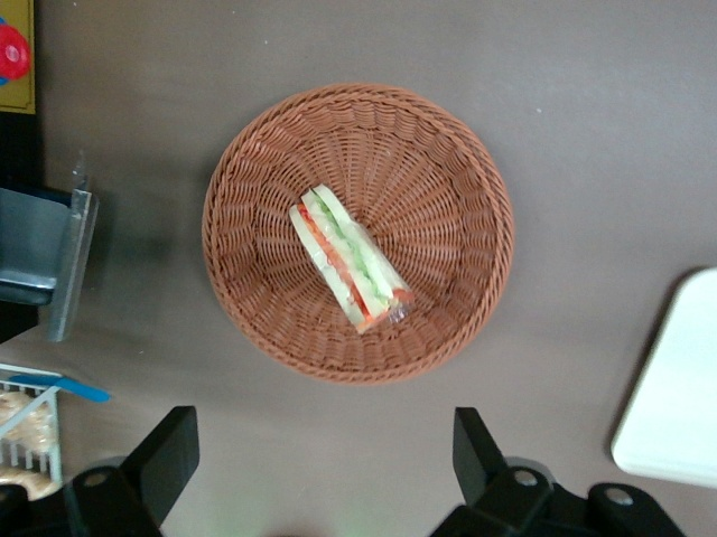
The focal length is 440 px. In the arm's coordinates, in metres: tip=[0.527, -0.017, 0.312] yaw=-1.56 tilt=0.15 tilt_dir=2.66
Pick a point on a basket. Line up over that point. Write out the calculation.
Basket: at (409, 170)
Where the gripper would land: (363, 262)
Offset right in the image ≈ 0.041 m
Offset up in the image ≈ 0.070 m
Image right, in the arm's axes = (cos(yaw), sin(yaw)) = (cos(-1.56), sin(-1.56)) = (0.011, -1.000)
Image up, in the arm's axes = (-sin(yaw), cos(yaw)) = (1.000, 0.011)
Move = offset right * image right + offset up * image up = 0.041 * (0.011, -1.000) + 0.070 * (1.000, 0.011) = (0.070, -0.040) m
Goal = tip + move = (0.527, -0.017) + (0.070, -0.040) = (0.597, -0.057) m
Length of the move = sqrt(0.070^2 + (-0.040)^2) = 0.081 m
Lined up before the move (within 0.02 m)? 0.081 >= 0.02, so no
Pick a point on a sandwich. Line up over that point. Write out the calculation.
Sandwich: at (366, 285)
Where the gripper would land: (363, 262)
Offset right in the image ≈ 0.004 m
Offset up in the image ≈ -0.016 m
Image right, in the arm's axes = (cos(yaw), sin(yaw)) = (cos(-1.56), sin(-1.56)) = (0.011, -1.000)
Image up, in the arm's axes = (-sin(yaw), cos(yaw)) = (1.000, 0.011)
Move = offset right * image right + offset up * image up = 0.004 * (0.011, -1.000) + (-0.016) * (1.000, 0.011) = (-0.016, -0.004) m
Goal = tip + move = (0.527, -0.017) + (-0.016, -0.004) = (0.511, -0.021) m
Length of the move = sqrt((-0.016)^2 + (-0.004)^2) = 0.016 m
Lined up before the move (within 0.02 m)? 0.016 < 0.02, so yes
